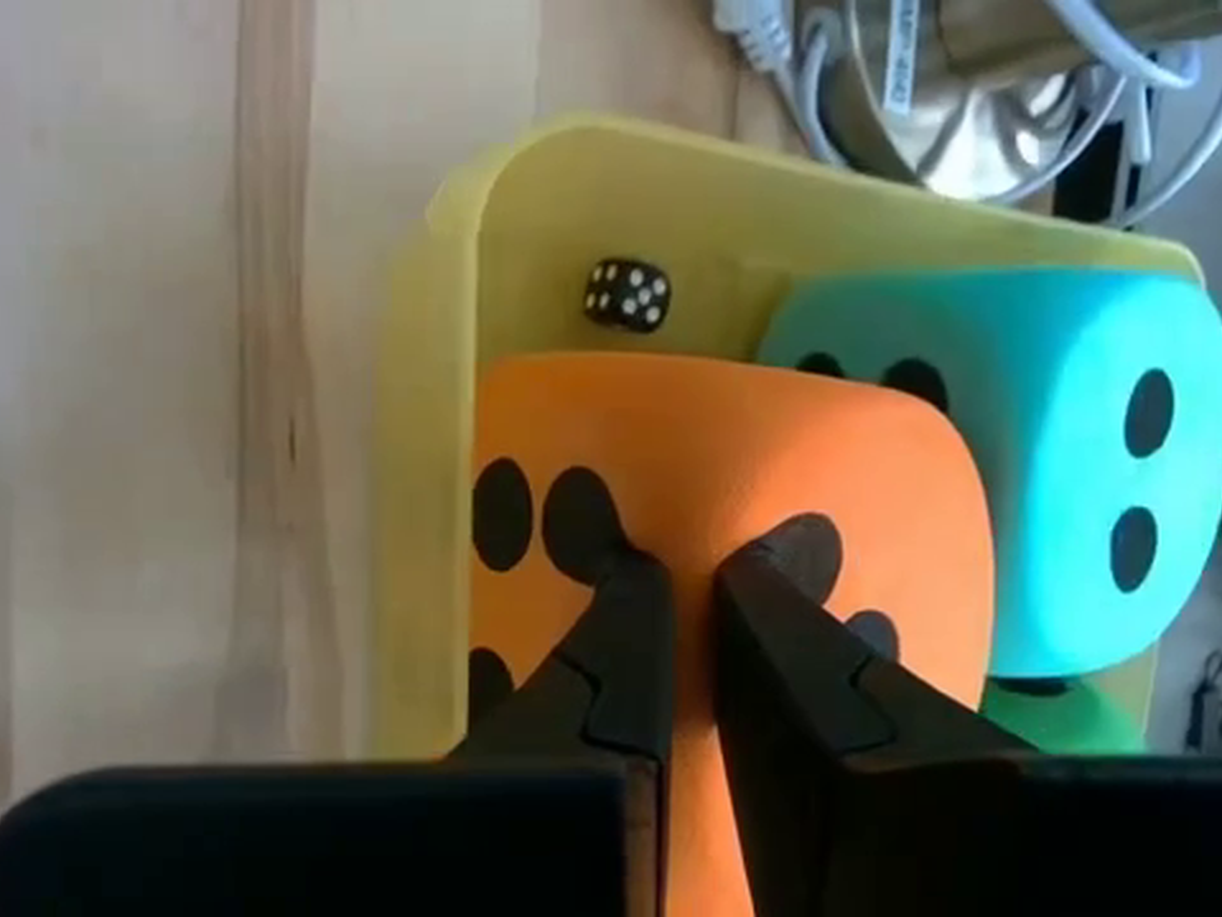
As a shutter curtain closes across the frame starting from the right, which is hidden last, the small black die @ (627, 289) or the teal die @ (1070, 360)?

The small black die.

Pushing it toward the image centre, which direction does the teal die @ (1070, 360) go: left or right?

Left.

